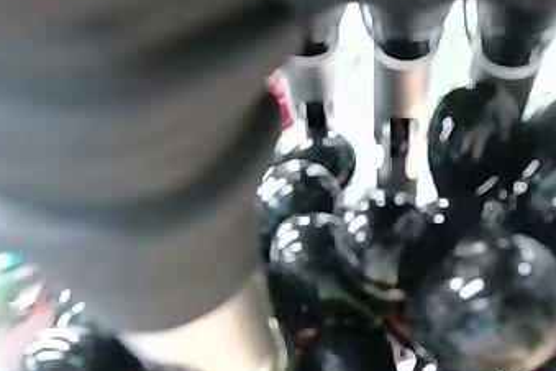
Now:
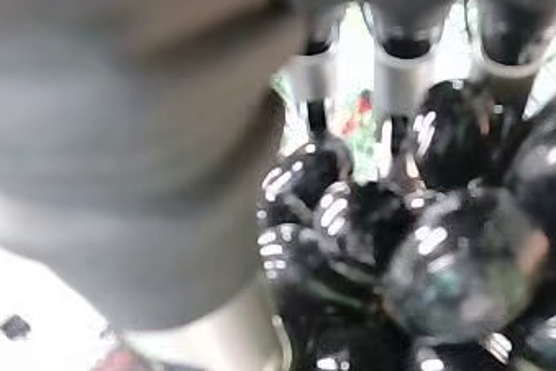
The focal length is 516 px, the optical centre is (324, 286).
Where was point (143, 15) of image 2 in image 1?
on the gripper
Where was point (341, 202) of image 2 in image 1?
moved
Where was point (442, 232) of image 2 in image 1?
moved
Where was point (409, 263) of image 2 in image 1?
moved
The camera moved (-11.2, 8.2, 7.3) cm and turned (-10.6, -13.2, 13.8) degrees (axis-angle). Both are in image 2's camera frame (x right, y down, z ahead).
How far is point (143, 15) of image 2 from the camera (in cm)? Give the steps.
In image 1: it moves with the camera, so can't triangulate
Depth by eye ~ 4.3 cm
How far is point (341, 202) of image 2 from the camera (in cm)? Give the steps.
In image 1: it moved, so can't triangulate
Depth by eye ~ 10.8 cm
